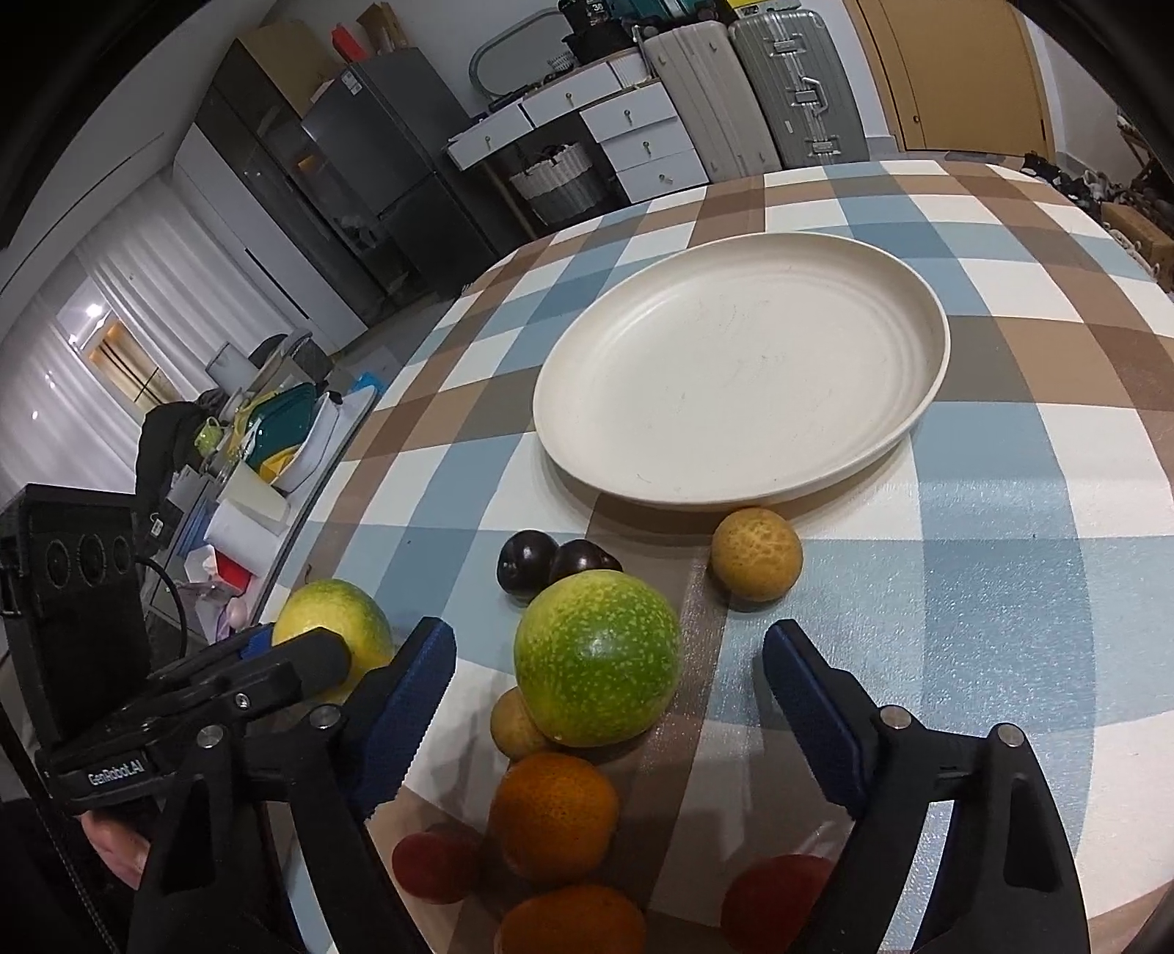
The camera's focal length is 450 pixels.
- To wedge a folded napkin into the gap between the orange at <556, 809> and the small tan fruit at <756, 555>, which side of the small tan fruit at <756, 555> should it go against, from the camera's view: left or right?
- left
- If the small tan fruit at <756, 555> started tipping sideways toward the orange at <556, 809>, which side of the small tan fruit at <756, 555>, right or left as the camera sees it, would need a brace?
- left
